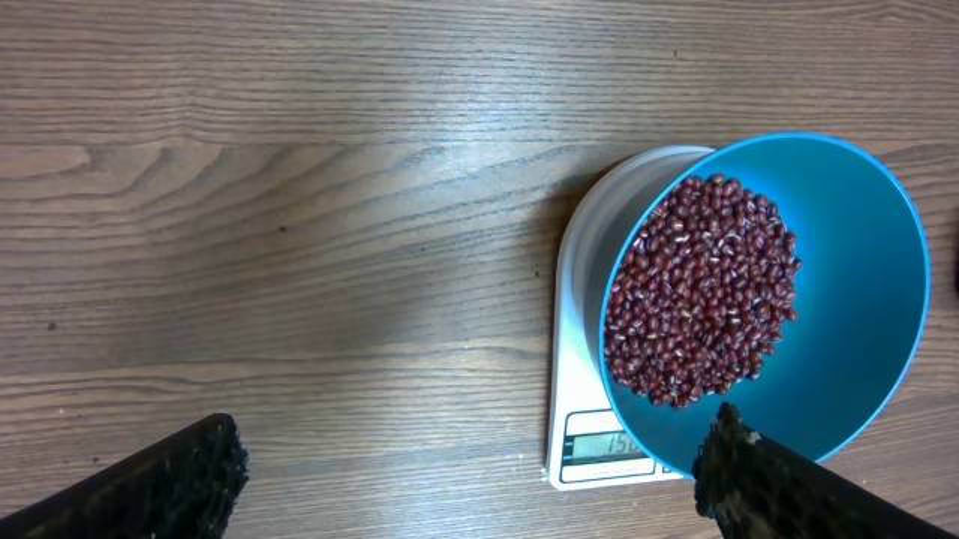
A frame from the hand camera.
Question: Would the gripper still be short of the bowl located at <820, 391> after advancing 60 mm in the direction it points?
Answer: yes

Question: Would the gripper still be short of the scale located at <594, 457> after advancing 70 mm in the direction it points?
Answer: yes

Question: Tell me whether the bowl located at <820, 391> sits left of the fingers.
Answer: no

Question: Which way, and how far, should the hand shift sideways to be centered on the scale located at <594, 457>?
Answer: Centering the tool tip on the scale located at <594, 457> calls for a sideways translation of 7.5 cm right.

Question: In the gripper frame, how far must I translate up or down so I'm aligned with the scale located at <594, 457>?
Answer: In the gripper frame, the vertical correction needed to align with the scale located at <594, 457> is 17.8 cm down.

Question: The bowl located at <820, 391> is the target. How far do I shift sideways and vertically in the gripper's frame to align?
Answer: The in-plane displacement from the gripper axis to the bowl located at <820, 391> amounts to 18.6 cm right and 10.3 cm down.

